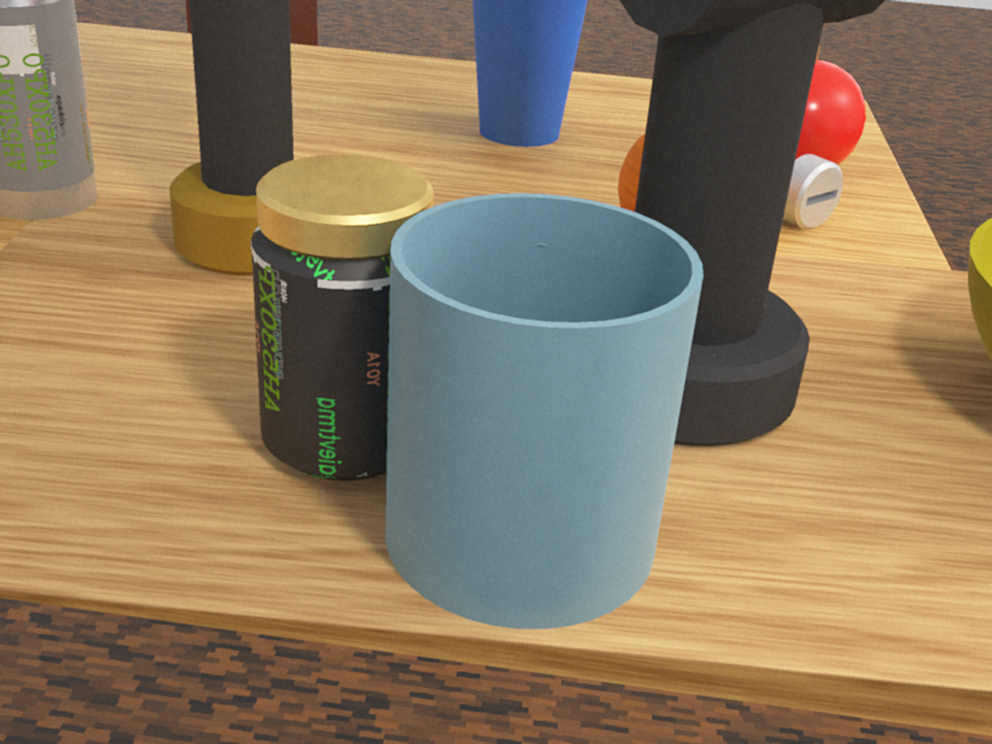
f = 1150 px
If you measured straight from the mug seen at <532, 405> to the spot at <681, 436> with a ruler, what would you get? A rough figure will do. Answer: 0.14m
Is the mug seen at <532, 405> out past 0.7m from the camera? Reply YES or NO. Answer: NO
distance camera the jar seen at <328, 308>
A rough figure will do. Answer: 0.36m
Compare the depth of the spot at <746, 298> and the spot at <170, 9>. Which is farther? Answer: The spot at <170, 9>
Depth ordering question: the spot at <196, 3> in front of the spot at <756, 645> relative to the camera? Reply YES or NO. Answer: NO
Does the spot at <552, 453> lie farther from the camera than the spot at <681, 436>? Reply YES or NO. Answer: NO
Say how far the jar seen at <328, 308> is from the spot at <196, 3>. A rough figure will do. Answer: 0.20m
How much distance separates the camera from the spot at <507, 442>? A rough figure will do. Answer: 0.31m
